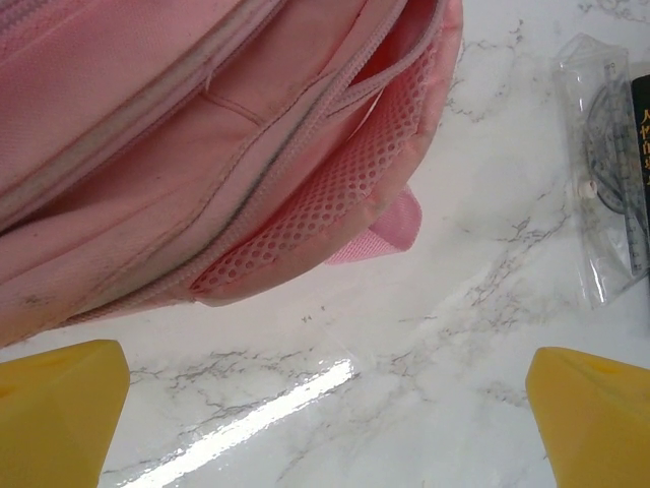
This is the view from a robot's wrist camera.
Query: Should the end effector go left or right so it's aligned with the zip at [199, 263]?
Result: That's left.
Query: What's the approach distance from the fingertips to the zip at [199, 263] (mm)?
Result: Roughly 16 mm.
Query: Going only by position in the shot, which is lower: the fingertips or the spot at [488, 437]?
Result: The spot at [488, 437] is lower in the shot.
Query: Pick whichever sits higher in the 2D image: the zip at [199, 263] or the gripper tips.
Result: The zip at [199, 263] is higher in the 2D image.
